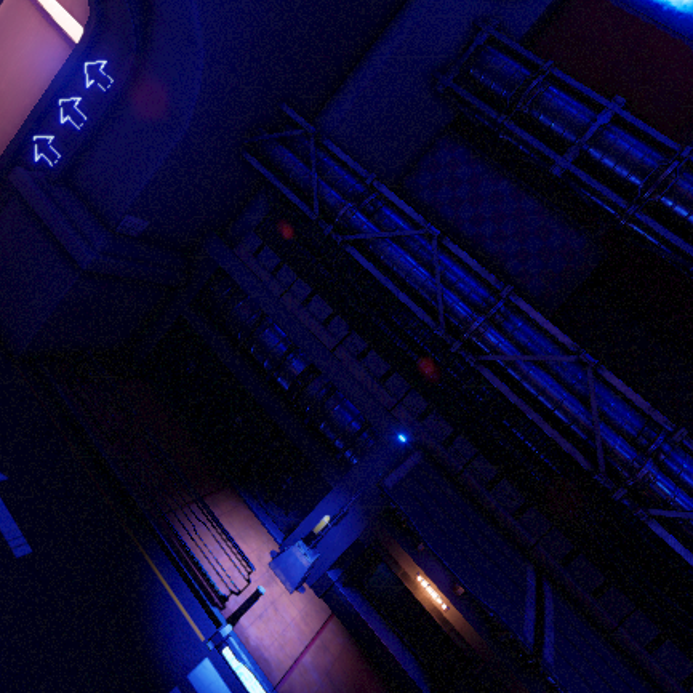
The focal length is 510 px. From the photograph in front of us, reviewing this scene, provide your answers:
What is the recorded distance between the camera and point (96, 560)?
12.4 meters

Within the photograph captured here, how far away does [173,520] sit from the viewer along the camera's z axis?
1465cm

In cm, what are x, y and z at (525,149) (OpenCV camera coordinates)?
(622, -688, 1707)

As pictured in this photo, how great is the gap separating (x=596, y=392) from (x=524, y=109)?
370 inches

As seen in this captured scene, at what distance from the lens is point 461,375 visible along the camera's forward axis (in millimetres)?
16181

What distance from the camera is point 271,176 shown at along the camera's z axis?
15.6 m

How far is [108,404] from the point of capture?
16.3 m

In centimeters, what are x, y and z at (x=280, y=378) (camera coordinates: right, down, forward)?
(-219, 96, 1731)

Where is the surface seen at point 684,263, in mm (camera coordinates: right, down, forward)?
(10003, -2533, 14964)

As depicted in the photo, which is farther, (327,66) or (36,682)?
(327,66)

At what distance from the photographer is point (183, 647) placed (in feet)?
40.4

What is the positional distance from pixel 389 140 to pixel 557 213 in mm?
6446

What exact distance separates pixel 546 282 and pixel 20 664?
16.8 m

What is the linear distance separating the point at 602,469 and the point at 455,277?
6039 millimetres

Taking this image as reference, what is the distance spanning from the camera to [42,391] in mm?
15083

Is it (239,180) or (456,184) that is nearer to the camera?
(239,180)

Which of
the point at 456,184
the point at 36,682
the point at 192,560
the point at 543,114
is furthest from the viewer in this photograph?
the point at 456,184

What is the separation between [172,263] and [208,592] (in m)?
9.99

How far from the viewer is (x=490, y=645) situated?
14792mm

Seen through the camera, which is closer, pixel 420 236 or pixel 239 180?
pixel 420 236

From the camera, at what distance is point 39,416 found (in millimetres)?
14298

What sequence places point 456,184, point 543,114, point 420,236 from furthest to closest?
point 456,184, point 543,114, point 420,236

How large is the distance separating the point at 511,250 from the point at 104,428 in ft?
46.8
